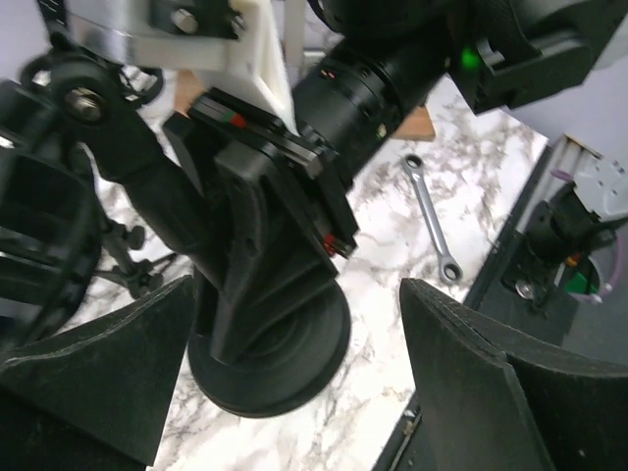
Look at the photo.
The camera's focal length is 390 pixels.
1. Should you shift left or right to be lined up with the wrench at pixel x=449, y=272?
From what I can see, right.
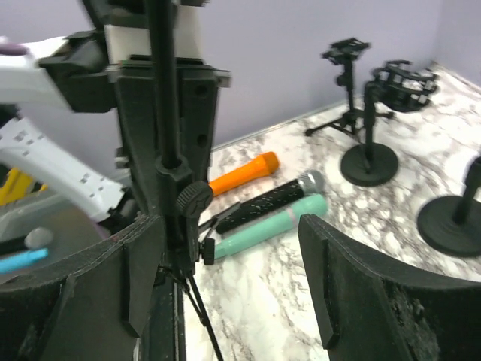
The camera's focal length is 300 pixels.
2. Should you shift left or right to be lined up with the microphone at pixel x=310, y=183?
From what I can see, right.
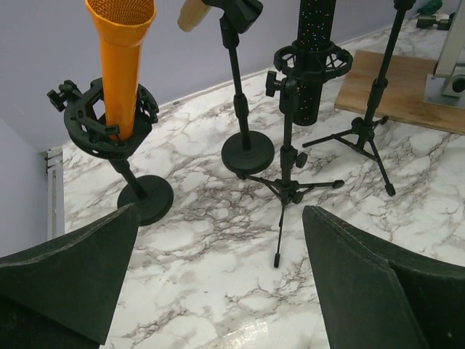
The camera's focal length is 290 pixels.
3. Should you shift left or right to be lined up with the shock-mount stand at pixel x=364, y=126?
From what I can see, right.
